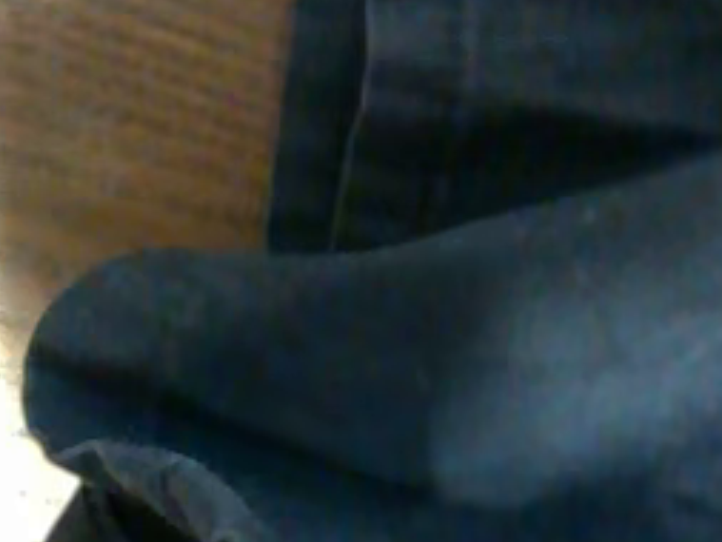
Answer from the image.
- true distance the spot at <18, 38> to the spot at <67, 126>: 1 centimeter.
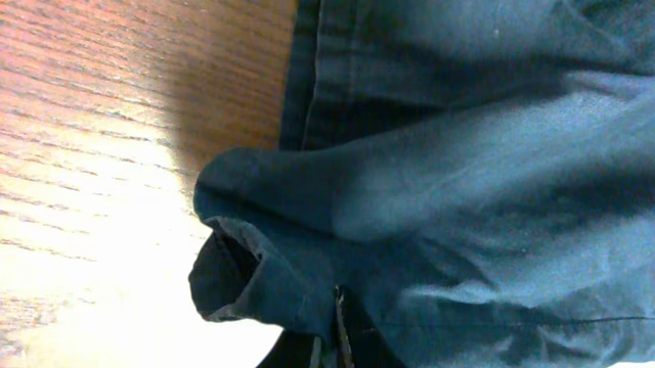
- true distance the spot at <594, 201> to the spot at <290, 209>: 14 centimeters.
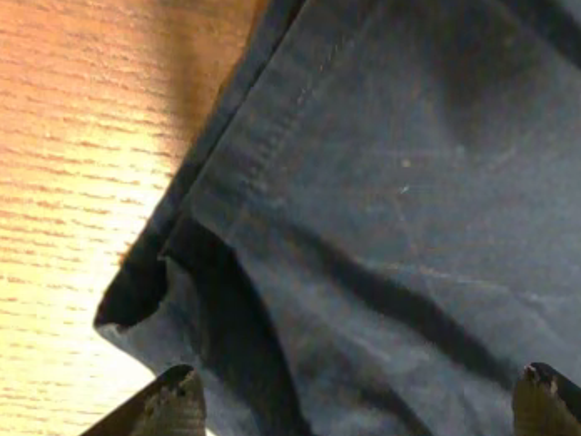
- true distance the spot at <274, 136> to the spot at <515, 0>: 7 centimeters.
